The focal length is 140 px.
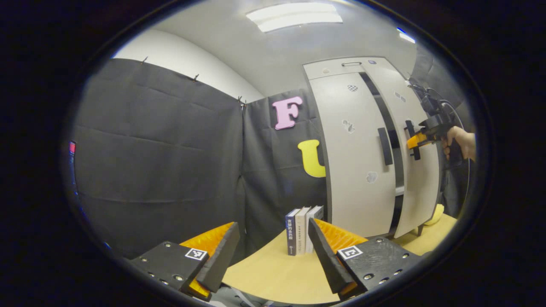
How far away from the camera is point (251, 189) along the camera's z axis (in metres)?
1.167

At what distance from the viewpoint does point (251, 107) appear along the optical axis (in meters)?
1.345

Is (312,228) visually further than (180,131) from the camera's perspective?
No

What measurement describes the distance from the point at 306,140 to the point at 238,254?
134.5 centimetres

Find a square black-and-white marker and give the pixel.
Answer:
(196, 254)

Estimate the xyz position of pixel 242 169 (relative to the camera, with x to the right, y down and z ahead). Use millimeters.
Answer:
(-272, 150, 1225)

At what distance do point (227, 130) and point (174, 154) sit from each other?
1.840 ft

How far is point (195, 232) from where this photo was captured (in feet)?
2.115

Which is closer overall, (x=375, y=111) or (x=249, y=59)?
(x=375, y=111)

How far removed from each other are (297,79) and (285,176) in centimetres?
231.3

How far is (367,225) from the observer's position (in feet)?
1.184

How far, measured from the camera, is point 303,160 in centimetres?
103.6

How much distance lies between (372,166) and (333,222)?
281 mm

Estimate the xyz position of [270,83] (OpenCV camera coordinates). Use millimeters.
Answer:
(-38, -1669, 2441)

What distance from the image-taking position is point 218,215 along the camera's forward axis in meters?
0.842

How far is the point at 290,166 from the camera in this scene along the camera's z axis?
1.076 meters

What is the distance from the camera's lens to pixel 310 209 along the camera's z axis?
2.283ft

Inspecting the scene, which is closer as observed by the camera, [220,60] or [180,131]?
[180,131]
